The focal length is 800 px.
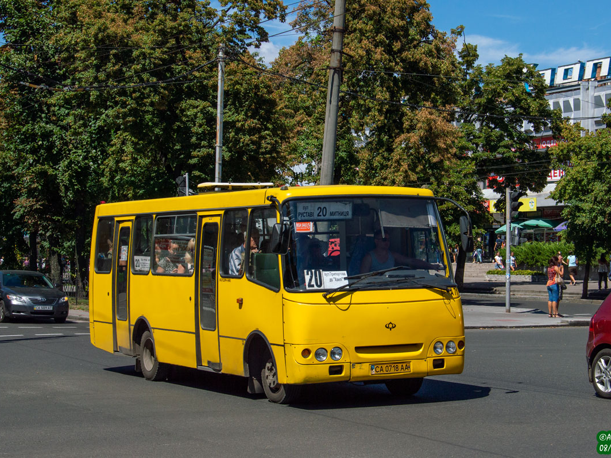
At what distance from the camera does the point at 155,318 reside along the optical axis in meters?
12.5

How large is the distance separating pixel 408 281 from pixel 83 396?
4642mm

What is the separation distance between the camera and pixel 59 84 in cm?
3499

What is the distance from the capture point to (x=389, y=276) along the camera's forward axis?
947 centimetres

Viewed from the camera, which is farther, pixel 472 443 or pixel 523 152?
pixel 523 152

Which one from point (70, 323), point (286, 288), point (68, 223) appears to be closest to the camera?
point (286, 288)

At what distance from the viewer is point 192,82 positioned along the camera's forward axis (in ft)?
102

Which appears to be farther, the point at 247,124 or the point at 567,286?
the point at 567,286

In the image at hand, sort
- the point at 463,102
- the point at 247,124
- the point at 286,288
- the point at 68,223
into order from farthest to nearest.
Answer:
1. the point at 463,102
2. the point at 68,223
3. the point at 247,124
4. the point at 286,288

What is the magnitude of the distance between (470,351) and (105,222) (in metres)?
7.88

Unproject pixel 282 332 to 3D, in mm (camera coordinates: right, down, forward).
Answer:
(-270, 1195, 9280)

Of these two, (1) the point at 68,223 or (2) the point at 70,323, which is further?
(1) the point at 68,223

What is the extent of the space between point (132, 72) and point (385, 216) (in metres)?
22.6

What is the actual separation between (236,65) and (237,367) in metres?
23.0

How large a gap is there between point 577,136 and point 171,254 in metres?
30.7

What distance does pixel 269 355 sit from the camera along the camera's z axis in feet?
32.4

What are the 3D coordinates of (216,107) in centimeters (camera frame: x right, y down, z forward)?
(-352, -482, 3174)

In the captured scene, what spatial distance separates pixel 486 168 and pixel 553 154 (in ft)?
17.7

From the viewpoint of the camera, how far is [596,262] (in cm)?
4766

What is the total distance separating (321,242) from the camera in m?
9.46

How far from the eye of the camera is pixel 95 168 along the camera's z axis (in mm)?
34529

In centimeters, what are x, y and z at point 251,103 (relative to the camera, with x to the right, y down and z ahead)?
(-211, -493, 3149)

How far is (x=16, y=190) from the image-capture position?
126 feet
